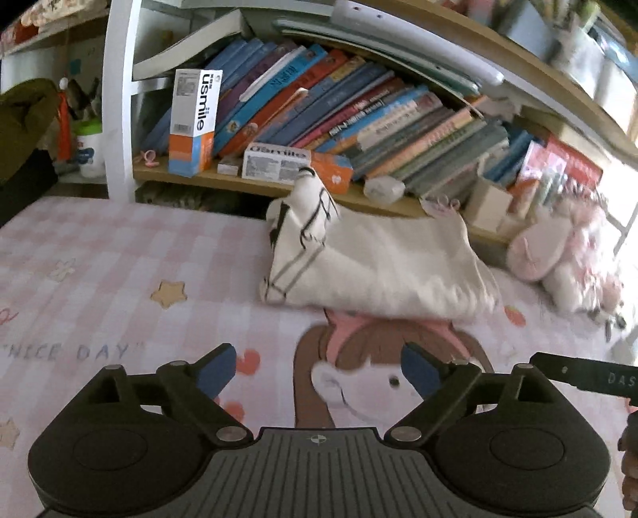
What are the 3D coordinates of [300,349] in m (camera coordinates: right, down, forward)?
(-0.015, 0.056, 0.233)

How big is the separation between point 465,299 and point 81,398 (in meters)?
0.303

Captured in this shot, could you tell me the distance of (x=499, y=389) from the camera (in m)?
0.078

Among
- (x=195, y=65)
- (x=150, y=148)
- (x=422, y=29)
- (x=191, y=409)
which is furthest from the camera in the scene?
(x=150, y=148)

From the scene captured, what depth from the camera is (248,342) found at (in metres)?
0.226

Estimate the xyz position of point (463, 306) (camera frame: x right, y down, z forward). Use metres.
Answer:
(0.143, 0.028, 0.274)

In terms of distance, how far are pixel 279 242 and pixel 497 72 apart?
12.56 inches

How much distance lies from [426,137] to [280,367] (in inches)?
14.65

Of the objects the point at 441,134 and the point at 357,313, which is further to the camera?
the point at 441,134

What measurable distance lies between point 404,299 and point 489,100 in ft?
1.270

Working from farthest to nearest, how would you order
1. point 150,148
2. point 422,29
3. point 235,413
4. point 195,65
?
point 150,148, point 195,65, point 422,29, point 235,413

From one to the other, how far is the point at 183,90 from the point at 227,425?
36.6cm

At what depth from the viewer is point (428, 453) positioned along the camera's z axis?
54 mm

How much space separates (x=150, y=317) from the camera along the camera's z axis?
22.1 cm

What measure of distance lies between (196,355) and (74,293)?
14.7 cm

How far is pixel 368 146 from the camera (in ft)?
1.350

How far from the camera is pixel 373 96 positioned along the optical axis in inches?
13.73

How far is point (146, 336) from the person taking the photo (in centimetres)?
20.6

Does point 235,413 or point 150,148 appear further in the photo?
point 150,148

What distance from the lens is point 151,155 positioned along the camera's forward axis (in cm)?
35.5

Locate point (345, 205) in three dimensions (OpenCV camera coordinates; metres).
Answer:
(0.034, -0.095, 0.384)

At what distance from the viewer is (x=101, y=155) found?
362 millimetres

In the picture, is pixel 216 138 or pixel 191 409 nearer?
pixel 191 409
